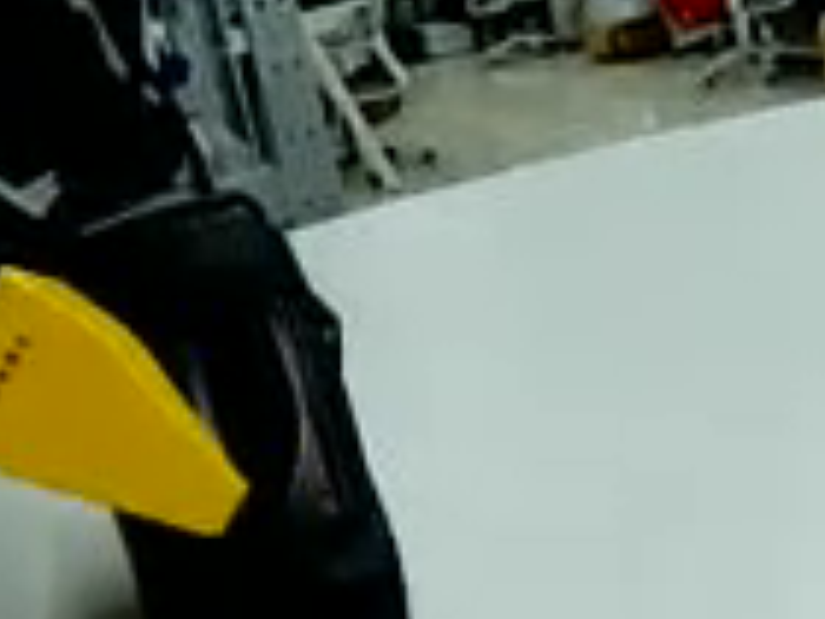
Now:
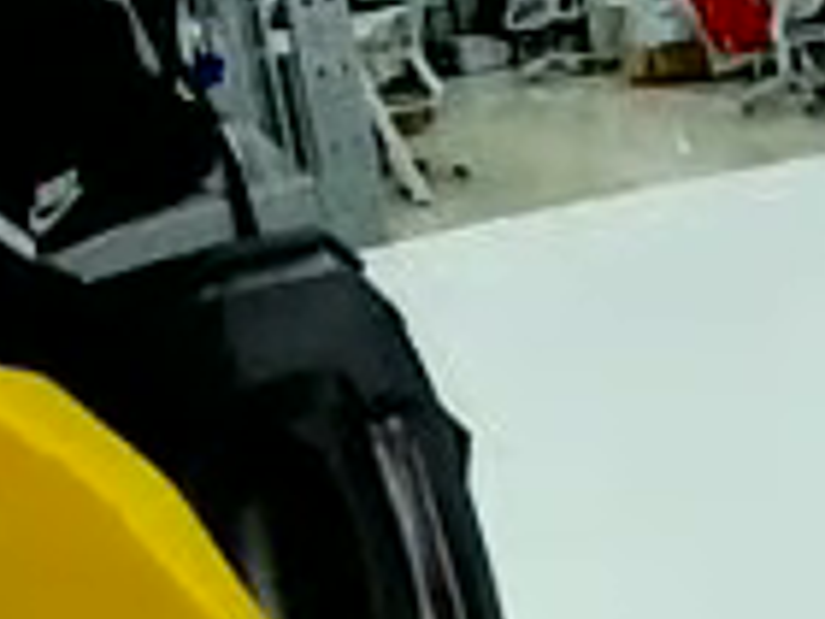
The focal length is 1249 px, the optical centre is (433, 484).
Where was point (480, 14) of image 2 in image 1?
[442, 0]
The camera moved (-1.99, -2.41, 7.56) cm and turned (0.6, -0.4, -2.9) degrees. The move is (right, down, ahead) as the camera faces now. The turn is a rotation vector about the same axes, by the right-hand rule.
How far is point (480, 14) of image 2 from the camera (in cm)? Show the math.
Match in image 1: (442, 0)
Lens distortion: too large to triangulate
Estimated depth ≈ 578.2 cm
